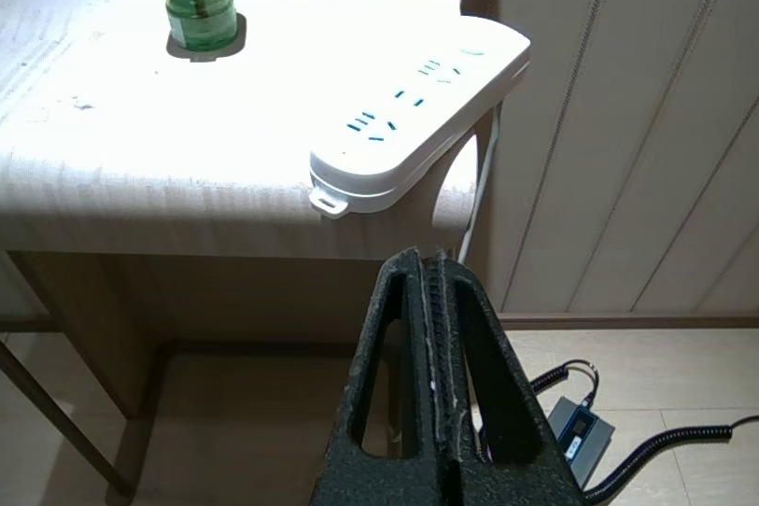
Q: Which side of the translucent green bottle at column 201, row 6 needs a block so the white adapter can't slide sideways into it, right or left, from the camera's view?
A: Right.
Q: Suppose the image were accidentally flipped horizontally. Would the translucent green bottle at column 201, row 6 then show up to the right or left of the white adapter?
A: Right.
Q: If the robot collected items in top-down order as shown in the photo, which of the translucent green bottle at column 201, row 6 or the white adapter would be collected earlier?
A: The translucent green bottle.
